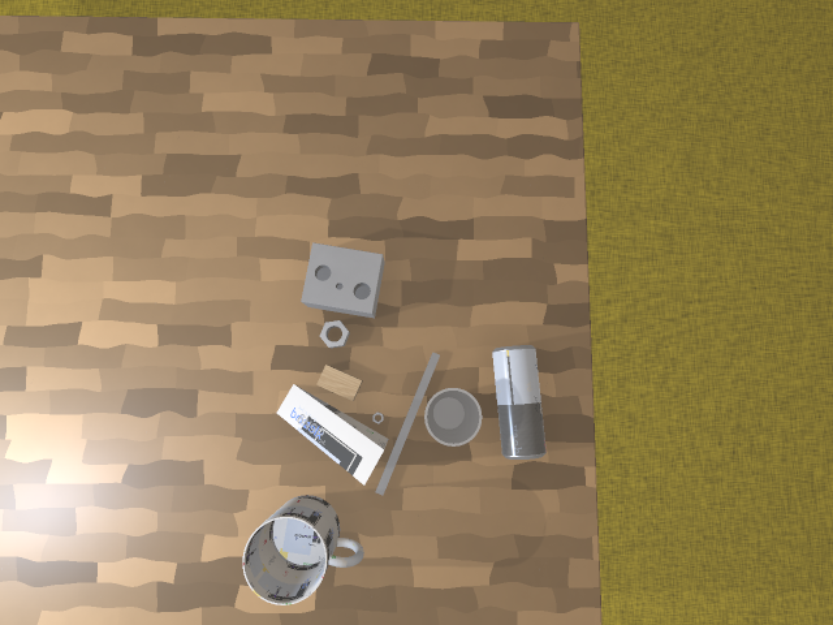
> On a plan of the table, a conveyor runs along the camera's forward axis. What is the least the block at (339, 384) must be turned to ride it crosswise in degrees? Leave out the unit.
24
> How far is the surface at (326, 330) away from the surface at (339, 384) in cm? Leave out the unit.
7.1
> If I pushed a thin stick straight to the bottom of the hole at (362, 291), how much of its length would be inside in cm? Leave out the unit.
2.1
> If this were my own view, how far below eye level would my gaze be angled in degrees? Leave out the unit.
82
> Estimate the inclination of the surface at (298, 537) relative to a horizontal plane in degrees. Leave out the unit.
0
